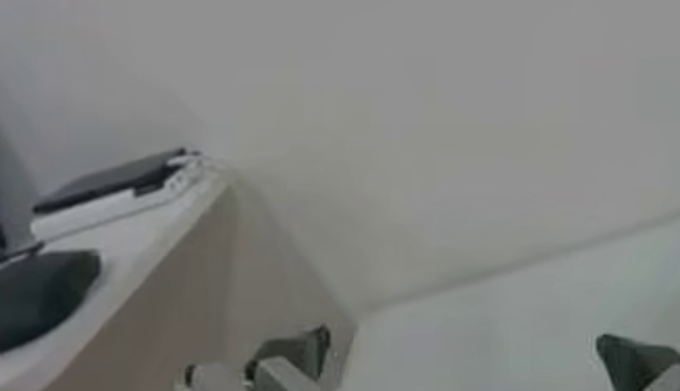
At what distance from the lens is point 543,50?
0.610 metres

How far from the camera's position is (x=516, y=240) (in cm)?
68.2

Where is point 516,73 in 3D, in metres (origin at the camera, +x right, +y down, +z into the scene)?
(0.166, -0.114, 0.623)

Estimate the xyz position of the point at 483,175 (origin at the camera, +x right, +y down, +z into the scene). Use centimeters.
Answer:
(14.3, -1.9, 66.7)

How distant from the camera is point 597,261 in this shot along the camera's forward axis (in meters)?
0.627

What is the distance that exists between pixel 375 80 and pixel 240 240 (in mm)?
233

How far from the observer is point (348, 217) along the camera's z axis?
2.355 feet

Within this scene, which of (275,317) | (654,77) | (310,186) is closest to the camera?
(654,77)

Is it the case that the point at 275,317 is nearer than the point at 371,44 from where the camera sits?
No

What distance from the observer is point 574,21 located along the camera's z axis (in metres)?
0.594

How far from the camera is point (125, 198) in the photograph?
661 mm

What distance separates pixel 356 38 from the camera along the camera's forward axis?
64.7 cm

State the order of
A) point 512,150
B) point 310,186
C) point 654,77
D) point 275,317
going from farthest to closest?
1. point 275,317
2. point 310,186
3. point 512,150
4. point 654,77

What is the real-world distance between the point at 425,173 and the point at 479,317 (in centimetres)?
15.0

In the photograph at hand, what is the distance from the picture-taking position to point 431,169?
2.221 feet

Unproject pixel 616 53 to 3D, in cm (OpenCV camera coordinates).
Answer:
(25.3, -13.0, 59.5)

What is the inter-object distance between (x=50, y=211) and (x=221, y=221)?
160mm

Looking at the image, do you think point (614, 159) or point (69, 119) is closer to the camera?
point (614, 159)

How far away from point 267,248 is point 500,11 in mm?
347

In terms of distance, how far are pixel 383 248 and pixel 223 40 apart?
262 mm

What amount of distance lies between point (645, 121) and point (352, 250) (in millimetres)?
324

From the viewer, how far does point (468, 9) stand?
2.012 ft

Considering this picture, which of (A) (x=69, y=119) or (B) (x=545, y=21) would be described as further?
(A) (x=69, y=119)
